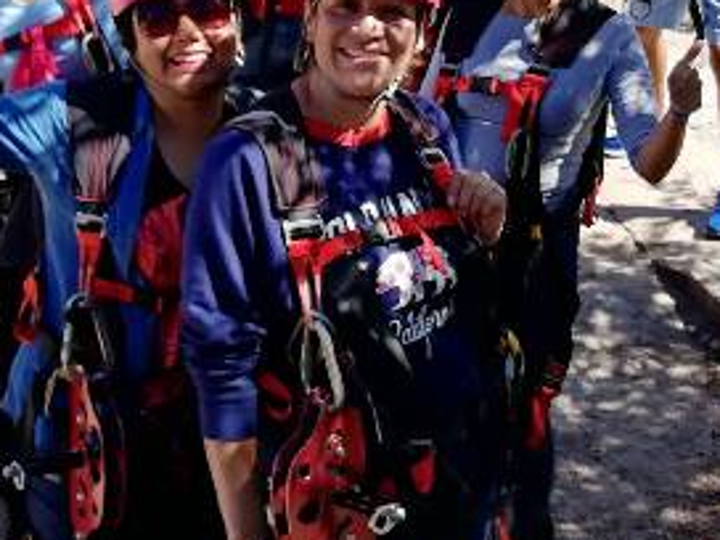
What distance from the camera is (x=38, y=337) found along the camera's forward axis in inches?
119

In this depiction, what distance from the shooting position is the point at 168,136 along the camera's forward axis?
2799mm

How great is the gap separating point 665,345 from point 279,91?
118 inches

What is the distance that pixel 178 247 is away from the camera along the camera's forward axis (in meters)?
2.73

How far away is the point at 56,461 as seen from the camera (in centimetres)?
284

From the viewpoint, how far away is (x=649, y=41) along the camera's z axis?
619 centimetres

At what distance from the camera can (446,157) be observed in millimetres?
2712

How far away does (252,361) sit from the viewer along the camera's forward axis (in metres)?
2.57

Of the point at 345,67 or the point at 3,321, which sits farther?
the point at 3,321

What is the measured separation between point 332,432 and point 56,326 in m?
0.65

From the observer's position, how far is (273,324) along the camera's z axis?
8.50 feet

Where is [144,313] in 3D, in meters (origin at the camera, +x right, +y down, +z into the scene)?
(-0.35, 0.07, 2.75)

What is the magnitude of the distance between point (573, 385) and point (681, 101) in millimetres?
2094

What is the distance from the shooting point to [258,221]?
2530mm

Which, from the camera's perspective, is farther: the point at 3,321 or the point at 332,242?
the point at 3,321

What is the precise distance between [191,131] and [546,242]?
3.36 ft

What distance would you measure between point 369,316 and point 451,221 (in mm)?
223

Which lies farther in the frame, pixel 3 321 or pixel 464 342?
pixel 3 321

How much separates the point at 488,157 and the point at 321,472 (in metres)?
1.09

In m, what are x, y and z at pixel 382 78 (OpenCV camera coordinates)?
(0.04, -0.31, 2.65)

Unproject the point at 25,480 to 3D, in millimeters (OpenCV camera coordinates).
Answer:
(-584, 365, 2956)
